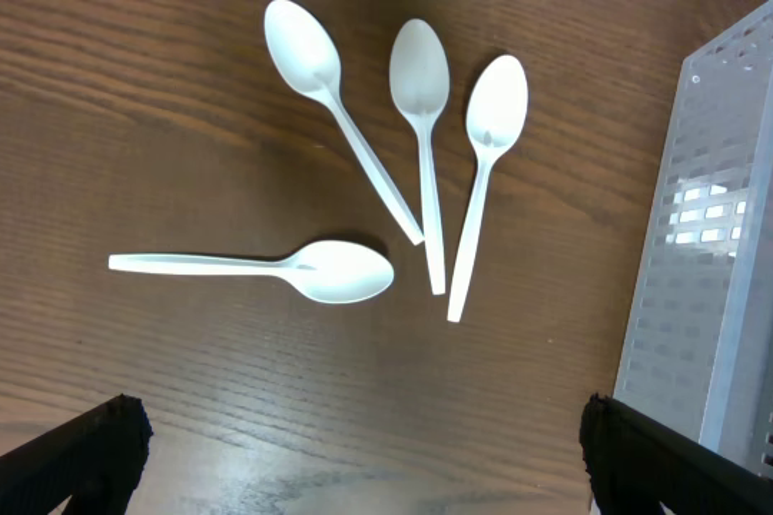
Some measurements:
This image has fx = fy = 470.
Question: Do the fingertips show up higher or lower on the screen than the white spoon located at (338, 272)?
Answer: Lower

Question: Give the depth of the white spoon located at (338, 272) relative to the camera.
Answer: 281 millimetres

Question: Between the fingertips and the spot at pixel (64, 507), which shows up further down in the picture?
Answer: The spot at pixel (64, 507)

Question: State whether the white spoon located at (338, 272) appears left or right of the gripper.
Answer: Left

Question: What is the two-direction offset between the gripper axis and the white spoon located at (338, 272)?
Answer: Left by 13 millimetres / down by 60 millimetres

